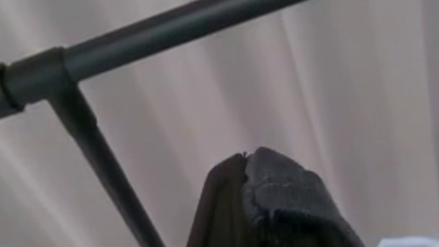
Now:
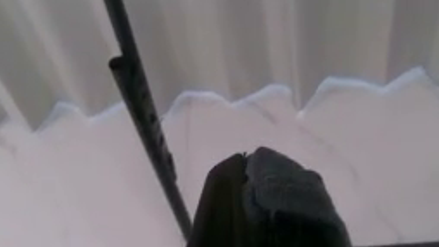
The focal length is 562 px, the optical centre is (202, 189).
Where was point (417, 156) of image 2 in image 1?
out of view
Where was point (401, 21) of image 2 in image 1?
out of view
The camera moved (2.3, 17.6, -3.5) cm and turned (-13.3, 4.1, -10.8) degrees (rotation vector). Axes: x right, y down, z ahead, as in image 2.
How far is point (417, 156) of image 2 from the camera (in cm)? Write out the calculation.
In image 1: out of view, so can't triangulate
Estimated depth ≈ 142.3 cm
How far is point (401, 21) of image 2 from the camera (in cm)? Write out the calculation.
In image 1: out of view, so can't triangulate
Estimated depth ≈ 136.6 cm
